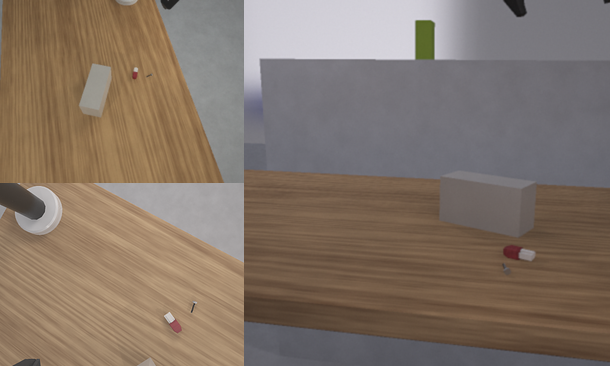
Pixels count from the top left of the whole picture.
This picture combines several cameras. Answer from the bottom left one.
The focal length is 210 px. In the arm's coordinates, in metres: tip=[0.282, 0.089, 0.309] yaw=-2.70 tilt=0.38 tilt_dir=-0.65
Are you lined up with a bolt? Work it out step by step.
Bolt: pixel (193, 304)
Where the gripper would land: (157, 308)
Gap right in the picture ≈ 0.059 m
Gap up in the picture ≈ 0.008 m
Picture right, in the arm's axes = (cos(yaw), sin(yaw)) = (cos(-2.70), sin(-2.70)) = (-0.904, -0.427)
Picture up, in the arm's axes = (-sin(yaw), cos(yaw)) = (0.427, -0.904)
Move = gap right × picture right + gap up × picture up = 0.059 × (-0.904, -0.427) + 0.008 × (0.427, -0.904) = (-0.050, -0.032) m
Goal = tip + move = (0.282, 0.089) + (-0.050, -0.032) = (0.232, 0.057) m
Distance to move = √((-0.050)² + (-0.032)²) = 0.059 m
Lined up (within 0.02 m)? 0.059 ≥ 0.02, so no
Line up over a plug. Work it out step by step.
Plug: pixel (173, 323)
Where the gripper would land: (157, 308)
Gap right in the picture ≈ 0.024 m
Gap up in the picture ≈ -0.021 m
Picture right, in the arm's axes = (cos(yaw), sin(yaw)) = (cos(-2.70), sin(-2.70)) = (-0.904, -0.427)
Picture up, in the arm's axes = (-sin(yaw), cos(yaw)) = (0.427, -0.904)
Move = gap right × picture right + gap up × picture up = 0.024 × (-0.904, -0.427) + (-0.021) × (0.427, -0.904) = (-0.031, 0.009) m
Goal = tip + move = (0.282, 0.089) + (-0.031, 0.009) = (0.251, 0.098) m
Distance to move = √((-0.031)² + 0.009²) = 0.032 m
Lined up to begin with (within 0.02 m)? 0.032 ≥ 0.02, so no
